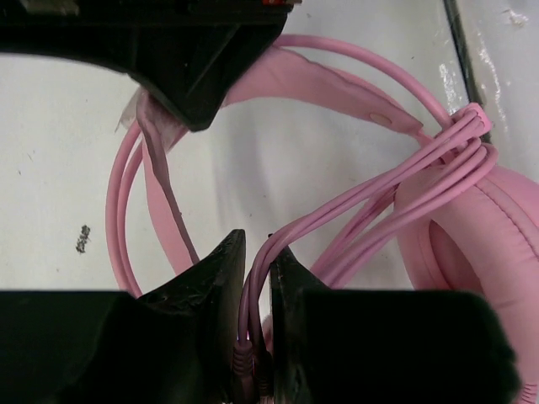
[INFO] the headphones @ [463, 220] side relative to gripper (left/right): right
